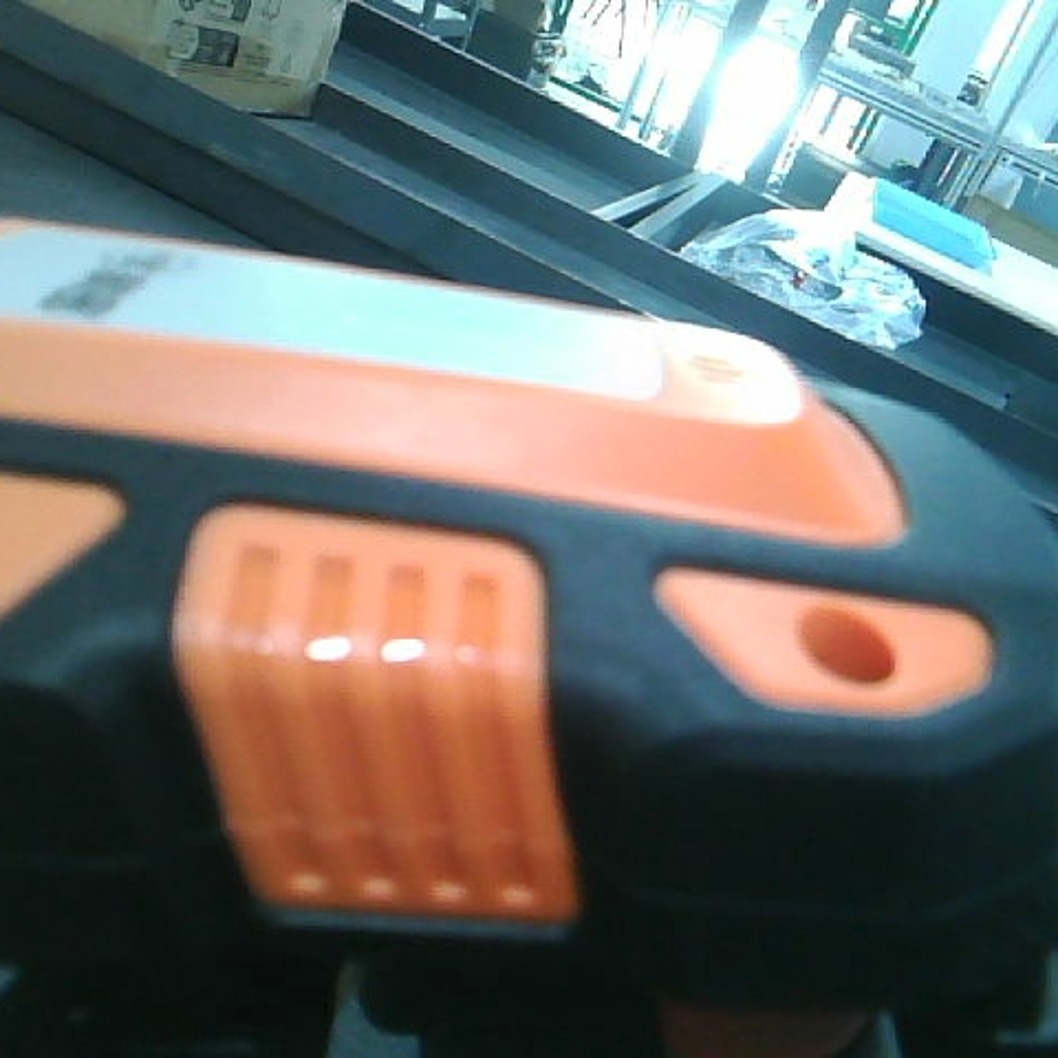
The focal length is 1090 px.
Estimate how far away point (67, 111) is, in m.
0.747
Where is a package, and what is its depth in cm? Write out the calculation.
Location: (796, 258)
Edge pixels: (734, 225), (923, 315)
Apparent span = sqrt((923 - 734)**2 + (315 - 225)**2) = 209 px
Physical span ~ 27.5 cm
Depth = focal length * physical span / apparent span = 1090 * 27.5 / 209 = 143.4 cm
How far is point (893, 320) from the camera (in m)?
1.395
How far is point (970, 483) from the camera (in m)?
0.078
